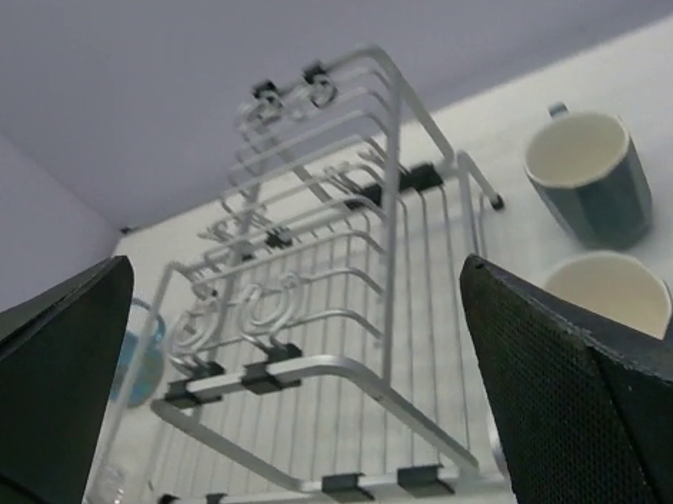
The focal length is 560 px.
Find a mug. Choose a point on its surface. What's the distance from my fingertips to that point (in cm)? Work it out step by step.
Where the fingertips would meet: at (293, 240), depth ≈ 14.9 cm
Mug: at (583, 167), depth ≈ 45.7 cm
Forward = object depth - fingertip depth = 45.7 - 14.9 = 30.8 cm
Right of the fingertips ≈ 23.4 cm
Down from the fingertips ≈ -2.2 cm
Total distance = √(forward² + right² + down²) = √(30.8² + 23.4² + (-2.2)²) = 38.7 cm
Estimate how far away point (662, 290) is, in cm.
33.8
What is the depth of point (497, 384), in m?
0.102
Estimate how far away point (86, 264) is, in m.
1.077
